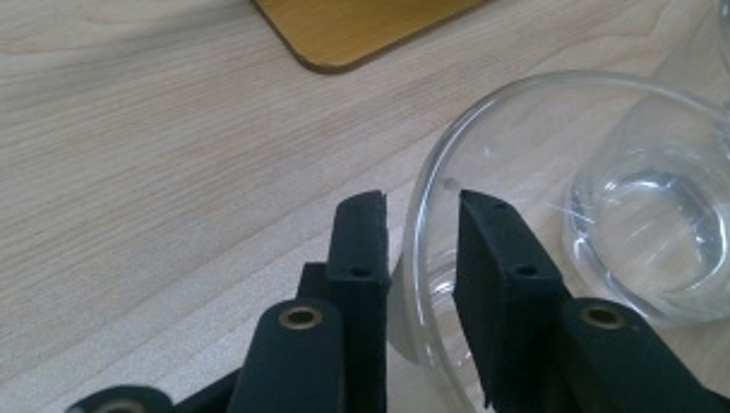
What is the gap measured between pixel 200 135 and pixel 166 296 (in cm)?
5.4

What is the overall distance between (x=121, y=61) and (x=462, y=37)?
12.5 centimetres

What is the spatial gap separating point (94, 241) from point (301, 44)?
3.71 inches

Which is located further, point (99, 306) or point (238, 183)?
point (238, 183)

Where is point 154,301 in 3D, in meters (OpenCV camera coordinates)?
(-0.059, 0.026, 0.145)

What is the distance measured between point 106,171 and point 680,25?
0.771ft

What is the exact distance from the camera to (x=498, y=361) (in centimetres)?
7.9

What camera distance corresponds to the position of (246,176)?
0.165 meters

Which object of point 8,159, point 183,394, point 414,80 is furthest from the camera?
point 414,80

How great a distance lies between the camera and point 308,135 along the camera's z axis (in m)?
0.175

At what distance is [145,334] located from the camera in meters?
0.141

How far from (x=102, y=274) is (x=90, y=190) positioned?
2.7 centimetres

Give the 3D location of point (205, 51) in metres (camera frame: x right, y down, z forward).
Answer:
(-0.056, -0.055, 0.184)

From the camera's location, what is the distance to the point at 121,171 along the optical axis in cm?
16.0

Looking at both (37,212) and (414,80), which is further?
(414,80)

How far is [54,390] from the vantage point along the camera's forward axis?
133 millimetres

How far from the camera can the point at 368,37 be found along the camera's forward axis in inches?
7.53

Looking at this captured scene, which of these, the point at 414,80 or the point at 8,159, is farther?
the point at 414,80

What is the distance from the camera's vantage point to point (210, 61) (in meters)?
0.182

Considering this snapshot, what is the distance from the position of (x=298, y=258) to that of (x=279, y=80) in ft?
0.216

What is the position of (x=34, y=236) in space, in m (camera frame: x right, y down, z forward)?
(-0.094, 0.009, 0.149)

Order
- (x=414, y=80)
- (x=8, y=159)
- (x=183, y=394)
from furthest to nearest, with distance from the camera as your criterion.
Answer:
(x=414, y=80) > (x=8, y=159) > (x=183, y=394)

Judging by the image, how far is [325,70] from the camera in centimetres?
18.5
